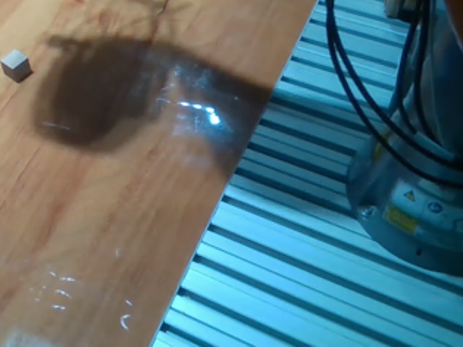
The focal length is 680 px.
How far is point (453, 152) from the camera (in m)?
0.66
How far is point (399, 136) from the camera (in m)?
0.71
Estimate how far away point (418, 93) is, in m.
0.69
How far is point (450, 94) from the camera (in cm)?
67.0
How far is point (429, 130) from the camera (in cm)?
67.5
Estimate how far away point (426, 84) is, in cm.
68.7
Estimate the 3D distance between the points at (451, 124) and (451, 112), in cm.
1.2
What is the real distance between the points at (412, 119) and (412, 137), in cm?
1.8
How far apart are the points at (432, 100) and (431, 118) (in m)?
0.02
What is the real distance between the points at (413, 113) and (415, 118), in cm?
0.5
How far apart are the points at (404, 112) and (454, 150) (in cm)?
6.3
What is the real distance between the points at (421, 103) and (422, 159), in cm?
5.7
